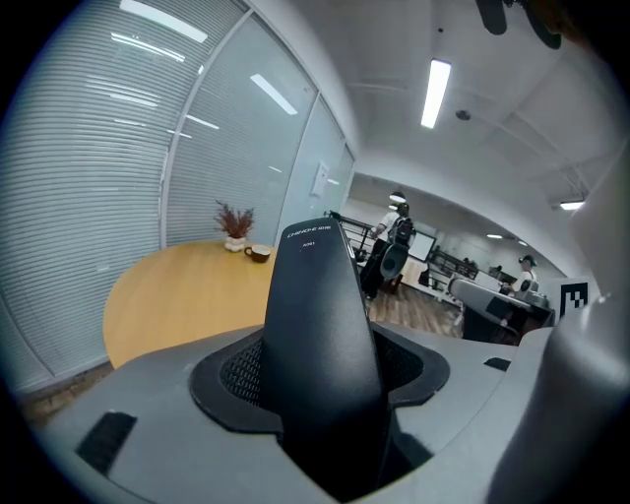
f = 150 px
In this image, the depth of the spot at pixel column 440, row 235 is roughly 390.5 centimetres.
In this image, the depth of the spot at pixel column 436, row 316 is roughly 203.2 centimetres.
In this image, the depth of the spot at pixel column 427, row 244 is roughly 208.6 centimetres.
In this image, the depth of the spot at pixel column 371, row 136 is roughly 265.5 centimetres.
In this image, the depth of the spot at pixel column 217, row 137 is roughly 65.4 centimetres.
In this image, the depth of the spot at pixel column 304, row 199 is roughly 178.7 centimetres.
